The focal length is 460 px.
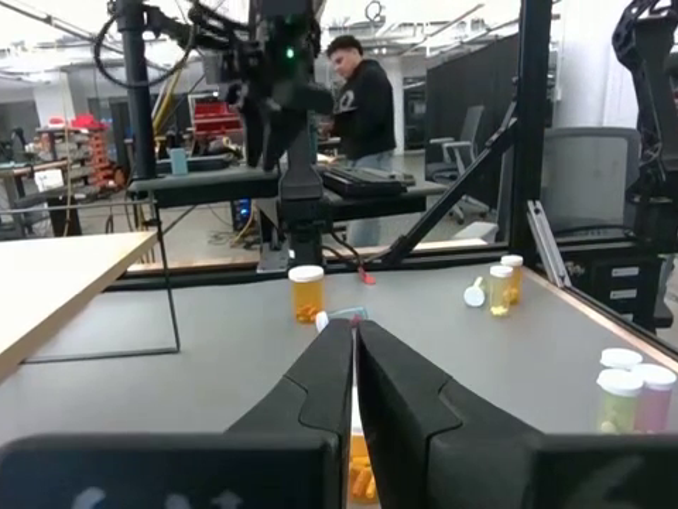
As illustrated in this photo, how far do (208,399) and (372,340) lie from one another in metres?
0.426

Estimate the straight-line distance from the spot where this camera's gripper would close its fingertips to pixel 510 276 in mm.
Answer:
547

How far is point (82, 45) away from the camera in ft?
12.147

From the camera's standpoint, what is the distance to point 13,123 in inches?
144.86

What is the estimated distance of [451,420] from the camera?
0.062 metres

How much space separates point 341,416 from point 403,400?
1.1 cm

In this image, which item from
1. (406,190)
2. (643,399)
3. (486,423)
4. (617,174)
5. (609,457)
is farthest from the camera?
(617,174)

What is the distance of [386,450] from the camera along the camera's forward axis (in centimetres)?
7.6

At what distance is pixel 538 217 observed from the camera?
72.7cm

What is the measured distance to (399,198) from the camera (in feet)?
2.435

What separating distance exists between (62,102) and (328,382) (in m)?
4.554

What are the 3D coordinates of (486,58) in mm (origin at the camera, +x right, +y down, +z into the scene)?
(1177, -1568, 3740)

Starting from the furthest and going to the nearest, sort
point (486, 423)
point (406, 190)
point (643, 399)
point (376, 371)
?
point (406, 190) → point (643, 399) → point (376, 371) → point (486, 423)

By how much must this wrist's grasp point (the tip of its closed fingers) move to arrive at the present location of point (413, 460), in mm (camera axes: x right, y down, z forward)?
(7, 8, -46)

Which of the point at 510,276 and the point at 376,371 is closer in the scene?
the point at 376,371

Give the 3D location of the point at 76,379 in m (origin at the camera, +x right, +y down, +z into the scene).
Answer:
(-0.305, 0.146, 0.511)

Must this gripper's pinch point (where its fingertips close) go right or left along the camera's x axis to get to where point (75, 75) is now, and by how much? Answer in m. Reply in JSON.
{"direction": "left", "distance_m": 2.179}

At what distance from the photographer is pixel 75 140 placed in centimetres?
351.7

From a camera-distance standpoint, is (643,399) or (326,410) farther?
(643,399)

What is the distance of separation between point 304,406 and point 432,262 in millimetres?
763

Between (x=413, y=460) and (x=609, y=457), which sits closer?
(x=609, y=457)

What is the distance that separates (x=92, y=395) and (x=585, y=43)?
3.933m

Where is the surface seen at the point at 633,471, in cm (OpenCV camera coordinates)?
(2.3, 1.7, 3.7)

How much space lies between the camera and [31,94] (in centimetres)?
368.5

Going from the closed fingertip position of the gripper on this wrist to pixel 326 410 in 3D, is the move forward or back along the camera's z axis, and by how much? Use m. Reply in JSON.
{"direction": "back", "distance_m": 0.046}

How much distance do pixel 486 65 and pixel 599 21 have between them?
0.794 m

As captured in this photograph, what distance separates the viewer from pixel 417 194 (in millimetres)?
756
